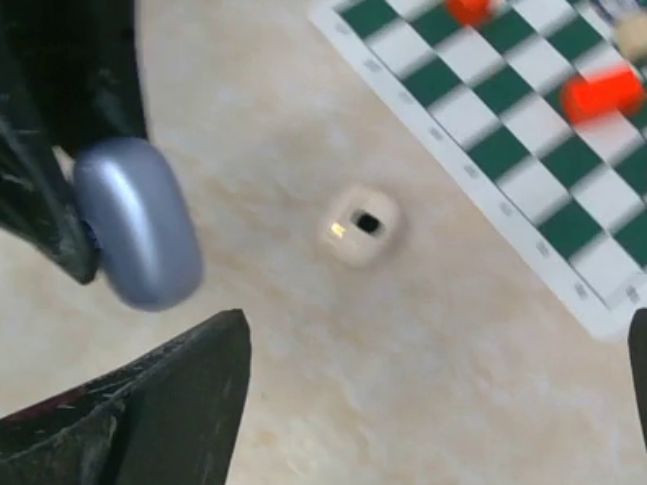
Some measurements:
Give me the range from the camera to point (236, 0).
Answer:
55.4 cm
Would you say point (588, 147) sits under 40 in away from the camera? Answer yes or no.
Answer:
Yes
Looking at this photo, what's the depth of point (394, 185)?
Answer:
49.0 cm
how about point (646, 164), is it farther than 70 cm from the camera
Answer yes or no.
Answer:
No
